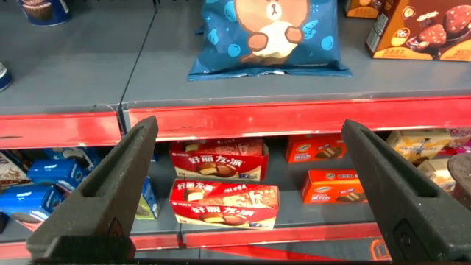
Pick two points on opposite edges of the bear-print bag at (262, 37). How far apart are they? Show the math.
Real size ≈ 14.8 cm
Endpoints: (204, 40), (337, 35)
Size in pixels = √((337 - 204)² + (40 - 35)²) = 133 px
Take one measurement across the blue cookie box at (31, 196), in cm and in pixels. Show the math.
Real size ≈ 5.7 cm
Endpoints: (31, 215), (32, 186)
Size in pixels = √((32 - 31)² + (215 - 186)²) = 29 px
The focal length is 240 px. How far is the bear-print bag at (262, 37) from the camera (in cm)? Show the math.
Depth = focal length × real size / size in pixels = 240 × 14.8 / 133 = 26.7 cm
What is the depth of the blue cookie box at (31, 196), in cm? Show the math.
Depth = focal length × real size / size in pixels = 240 × 5.7 / 29 = 47.2 cm
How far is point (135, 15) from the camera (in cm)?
40.7
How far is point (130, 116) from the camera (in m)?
0.264
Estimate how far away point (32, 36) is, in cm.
36.9
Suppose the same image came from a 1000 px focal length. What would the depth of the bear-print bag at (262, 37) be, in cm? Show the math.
Depth = focal length × real size / size in pixels = 1000 × 14.8 / 133 = 111.3 cm
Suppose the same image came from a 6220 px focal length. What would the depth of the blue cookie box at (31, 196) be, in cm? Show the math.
Depth = focal length × real size / size in pixels = 6220 × 5.7 / 29 = 1222.6 cm
